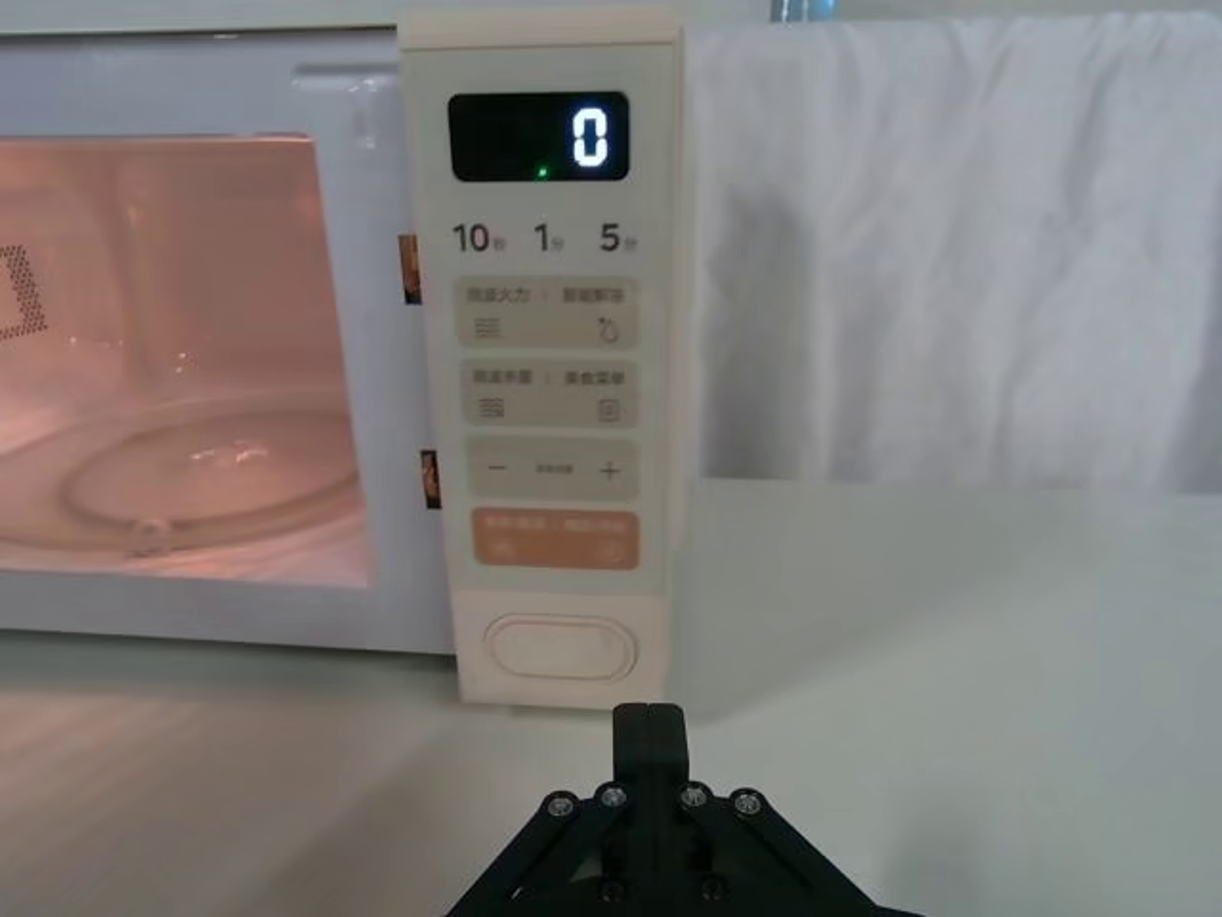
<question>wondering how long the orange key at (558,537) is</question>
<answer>2 inches</answer>
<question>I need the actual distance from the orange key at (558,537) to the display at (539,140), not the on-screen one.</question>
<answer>5 inches</answer>
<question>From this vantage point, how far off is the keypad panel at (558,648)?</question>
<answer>11 inches</answer>
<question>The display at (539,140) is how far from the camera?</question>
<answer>9 inches</answer>
